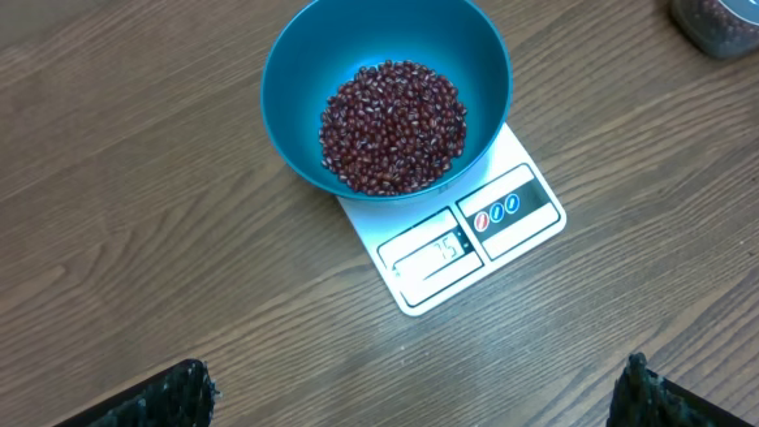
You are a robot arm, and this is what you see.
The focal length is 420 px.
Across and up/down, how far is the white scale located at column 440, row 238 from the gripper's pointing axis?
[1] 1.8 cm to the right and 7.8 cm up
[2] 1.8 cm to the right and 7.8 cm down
[2]
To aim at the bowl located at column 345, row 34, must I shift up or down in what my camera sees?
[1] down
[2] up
[2]
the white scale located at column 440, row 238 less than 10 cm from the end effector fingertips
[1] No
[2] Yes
[1]
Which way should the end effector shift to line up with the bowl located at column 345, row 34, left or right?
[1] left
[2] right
[1]
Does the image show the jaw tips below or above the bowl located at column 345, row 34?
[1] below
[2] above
[1]
